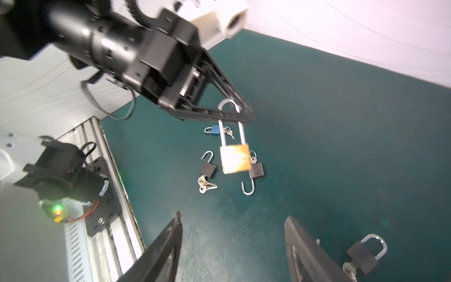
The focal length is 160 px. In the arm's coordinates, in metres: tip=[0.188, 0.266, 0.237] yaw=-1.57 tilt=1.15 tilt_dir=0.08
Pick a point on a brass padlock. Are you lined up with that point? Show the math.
Brass padlock: at (235, 159)
Where the gripper would land, going straight down: (255, 255)
Error right in the image: about -0.002 m
Error up in the image: about 0.064 m
Image right, in the arm's axes = (cos(yaw), sin(yaw)) = (cos(-1.57), sin(-1.57)) = (0.001, -1.000)
Image up, in the arm's axes = (-sin(yaw), cos(yaw)) = (1.000, 0.001)
Move = error right * image right + error up * image up = -0.002 * (0.001, -1.000) + 0.064 * (1.000, 0.001) = (0.064, 0.002) m
Goal = tip + move = (0.188, 0.266) + (0.064, 0.002) = (0.252, 0.268) m
Distance to move = sqrt(0.064^2 + 0.002^2) = 0.064 m
Lined up (within 0.02 m)? 0.064 >= 0.02, so no
